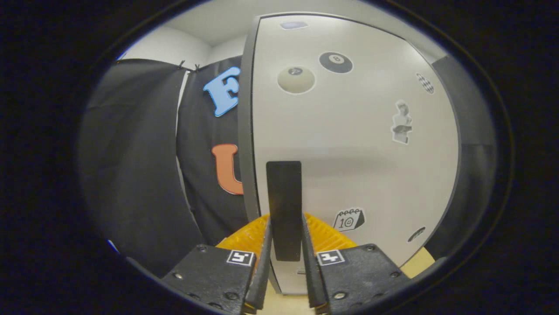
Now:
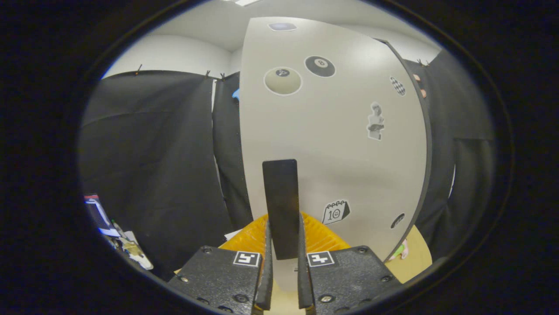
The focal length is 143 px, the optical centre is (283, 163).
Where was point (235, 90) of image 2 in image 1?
[207, 82]
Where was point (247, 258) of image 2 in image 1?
on the gripper
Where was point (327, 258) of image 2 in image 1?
on the gripper
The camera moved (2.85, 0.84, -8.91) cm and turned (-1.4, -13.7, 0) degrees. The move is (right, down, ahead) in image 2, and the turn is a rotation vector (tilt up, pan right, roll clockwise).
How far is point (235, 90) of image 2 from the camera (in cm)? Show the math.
Same point in image 1: (207, 82)
Lens distortion: too large to triangulate
Depth ≈ 77.5 cm
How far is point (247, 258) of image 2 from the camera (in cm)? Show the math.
Same point in image 1: it moves with the camera, so can't triangulate
Depth ≈ 6.1 cm
